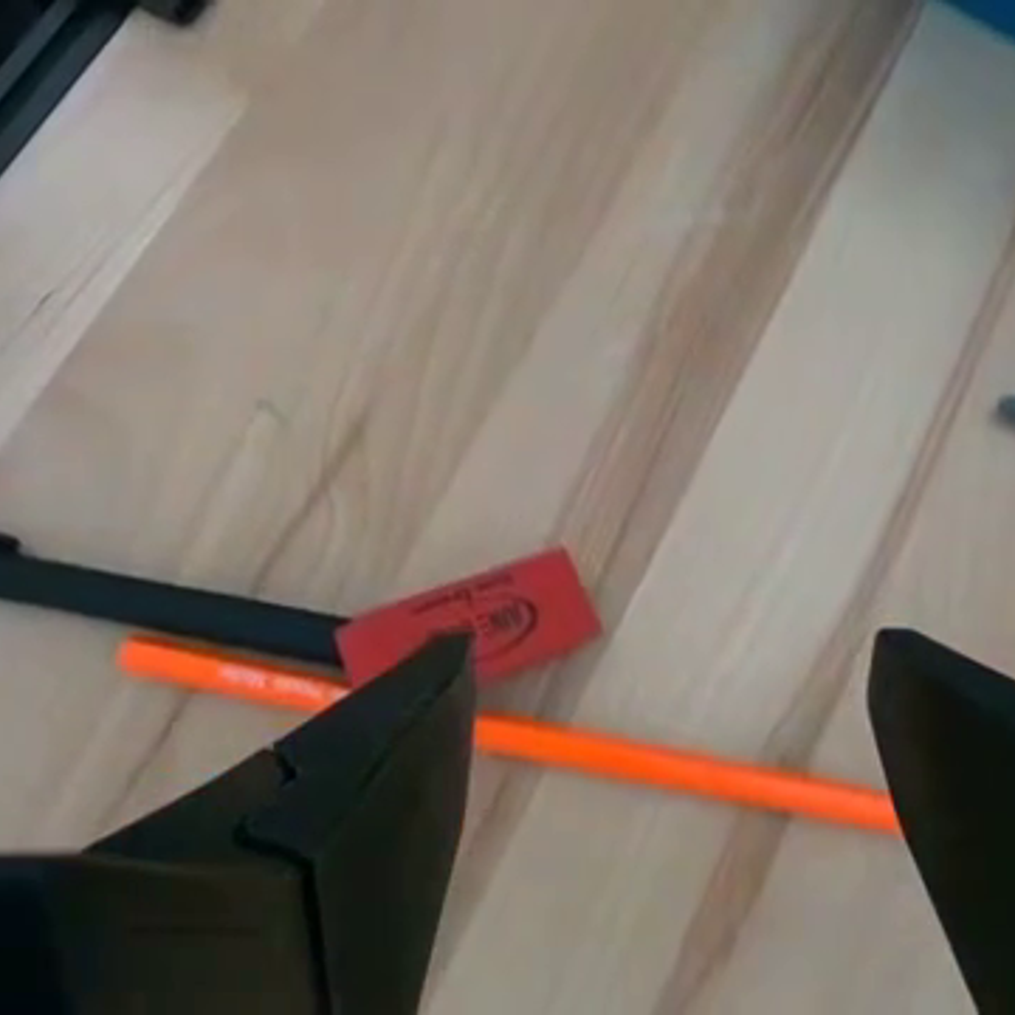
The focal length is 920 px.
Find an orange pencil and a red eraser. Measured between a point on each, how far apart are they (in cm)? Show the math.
Orange pencil: pixel (511, 737), depth ≈ 18.1 cm
Red eraser: pixel (517, 604), depth ≈ 18.7 cm
Offset across the image ≈ 2.6 cm
Depth offset = 18.7 − 18.1 = 0.6 cm
Straight-line distance = √(offset across the image² + depth offset²) = √(2.6² + 0.6²) = 2.7 cm
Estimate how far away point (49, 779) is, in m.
0.18
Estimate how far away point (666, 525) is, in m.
0.20
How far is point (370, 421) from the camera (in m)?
0.20
